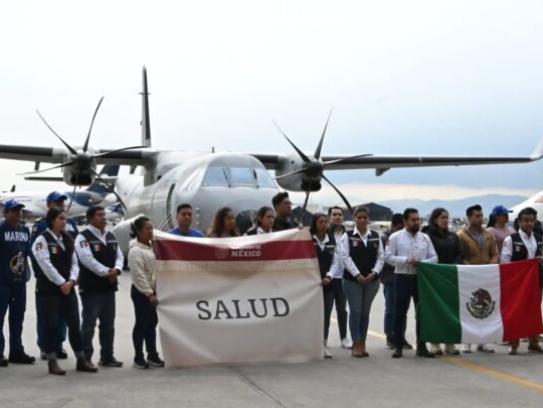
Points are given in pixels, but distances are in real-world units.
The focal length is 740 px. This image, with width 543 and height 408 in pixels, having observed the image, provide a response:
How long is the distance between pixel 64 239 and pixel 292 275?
2.50 meters

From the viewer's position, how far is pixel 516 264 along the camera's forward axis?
29.5 ft

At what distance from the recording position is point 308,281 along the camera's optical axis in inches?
326

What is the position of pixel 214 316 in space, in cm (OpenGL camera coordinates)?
(-60, -119, -773)

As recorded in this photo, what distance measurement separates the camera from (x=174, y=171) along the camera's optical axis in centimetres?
1756

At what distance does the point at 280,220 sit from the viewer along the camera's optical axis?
9031 millimetres

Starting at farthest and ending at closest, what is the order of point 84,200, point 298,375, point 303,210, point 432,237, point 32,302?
point 84,200 > point 303,210 > point 32,302 > point 432,237 > point 298,375

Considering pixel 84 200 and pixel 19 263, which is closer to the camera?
pixel 19 263

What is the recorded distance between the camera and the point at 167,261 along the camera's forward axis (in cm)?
777

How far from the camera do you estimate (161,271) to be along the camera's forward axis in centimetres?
771

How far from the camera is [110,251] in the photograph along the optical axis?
7.77 meters

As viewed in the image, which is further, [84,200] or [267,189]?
[84,200]

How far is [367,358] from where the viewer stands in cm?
833

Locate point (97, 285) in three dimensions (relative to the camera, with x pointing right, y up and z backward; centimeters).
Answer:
(-183, -85, -762)

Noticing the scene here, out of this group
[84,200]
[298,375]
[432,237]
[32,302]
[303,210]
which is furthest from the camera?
[84,200]

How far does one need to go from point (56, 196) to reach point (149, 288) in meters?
1.89

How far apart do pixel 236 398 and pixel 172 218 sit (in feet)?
34.2

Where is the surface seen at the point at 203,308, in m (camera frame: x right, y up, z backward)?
(-0.72, -1.11, -7.74)

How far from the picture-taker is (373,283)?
877 cm

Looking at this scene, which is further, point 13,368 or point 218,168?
point 218,168

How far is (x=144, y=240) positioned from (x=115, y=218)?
53.4 meters

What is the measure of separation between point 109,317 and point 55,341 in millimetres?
622

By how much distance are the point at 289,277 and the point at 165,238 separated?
4.76 ft
